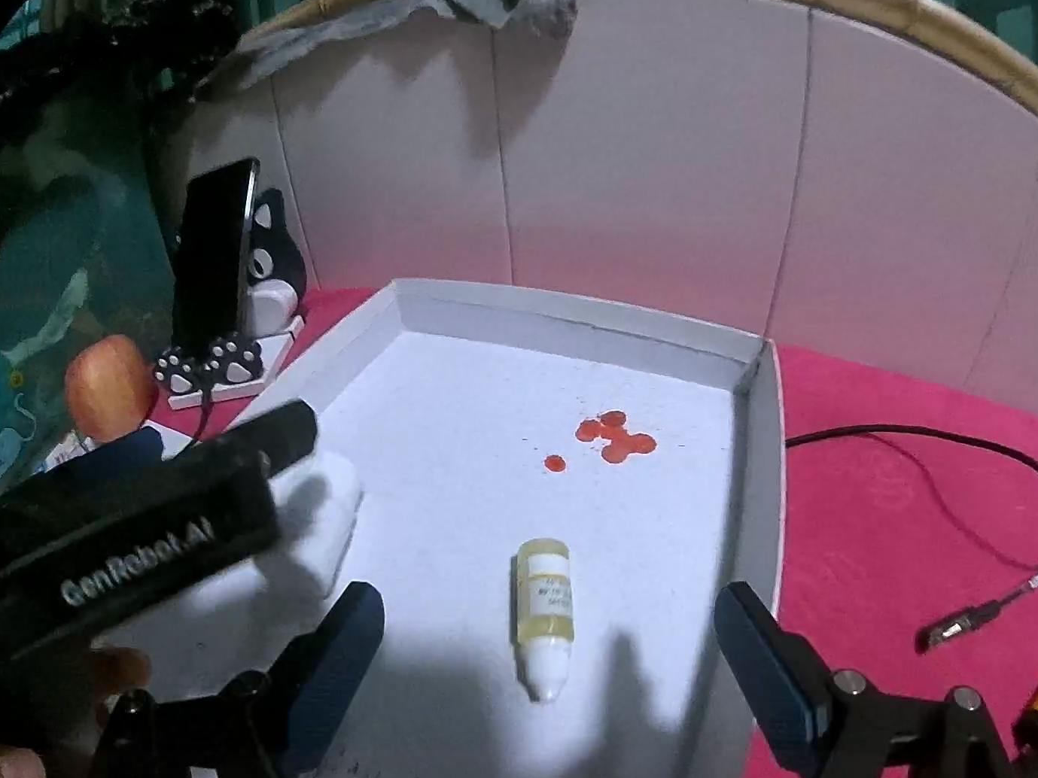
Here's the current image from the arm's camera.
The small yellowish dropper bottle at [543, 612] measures 22 mm across.
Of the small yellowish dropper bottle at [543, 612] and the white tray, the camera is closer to the small yellowish dropper bottle.
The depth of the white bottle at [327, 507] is 174 mm.
